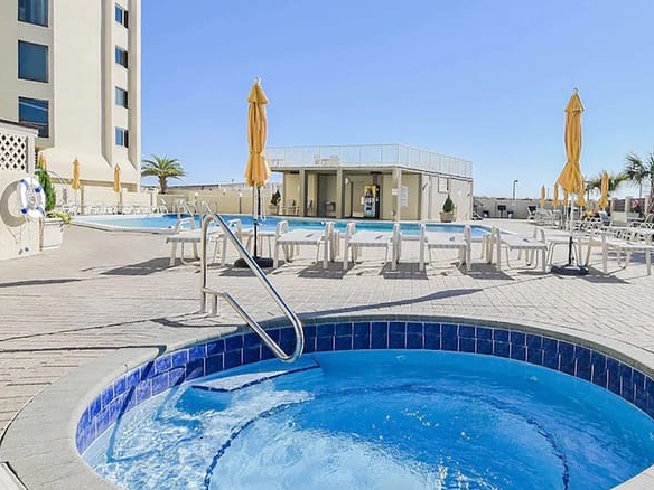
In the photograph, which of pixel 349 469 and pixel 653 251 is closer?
pixel 349 469

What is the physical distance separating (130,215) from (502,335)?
895 inches

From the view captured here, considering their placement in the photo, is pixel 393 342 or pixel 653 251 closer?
pixel 393 342

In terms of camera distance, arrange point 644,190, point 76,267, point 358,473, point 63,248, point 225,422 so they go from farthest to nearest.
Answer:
point 644,190 → point 63,248 → point 76,267 → point 225,422 → point 358,473

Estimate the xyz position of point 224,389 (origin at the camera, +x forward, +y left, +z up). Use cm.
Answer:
(382, 75, -107)

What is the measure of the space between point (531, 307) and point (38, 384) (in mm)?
4542

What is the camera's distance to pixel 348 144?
25159 millimetres

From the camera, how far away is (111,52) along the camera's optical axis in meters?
25.4

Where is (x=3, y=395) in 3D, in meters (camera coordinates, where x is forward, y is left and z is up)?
(2.81, 1.72, -0.80)

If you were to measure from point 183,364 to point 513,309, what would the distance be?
3342 mm

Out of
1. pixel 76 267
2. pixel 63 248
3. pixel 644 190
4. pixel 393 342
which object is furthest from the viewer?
pixel 644 190

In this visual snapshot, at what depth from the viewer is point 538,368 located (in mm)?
4291

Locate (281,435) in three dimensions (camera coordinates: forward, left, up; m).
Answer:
(3.35, 0.29, -1.23)

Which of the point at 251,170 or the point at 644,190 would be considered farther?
the point at 644,190

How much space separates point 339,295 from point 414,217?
20552mm

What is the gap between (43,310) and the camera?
5.00 meters

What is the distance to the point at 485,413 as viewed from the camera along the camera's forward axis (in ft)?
11.9

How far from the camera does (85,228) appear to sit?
15.3 m

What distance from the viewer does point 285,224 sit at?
31.6 feet

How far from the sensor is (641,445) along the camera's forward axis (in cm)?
306

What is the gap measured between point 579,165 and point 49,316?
7791mm

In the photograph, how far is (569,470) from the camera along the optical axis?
9.44ft

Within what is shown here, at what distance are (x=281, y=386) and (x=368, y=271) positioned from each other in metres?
4.25
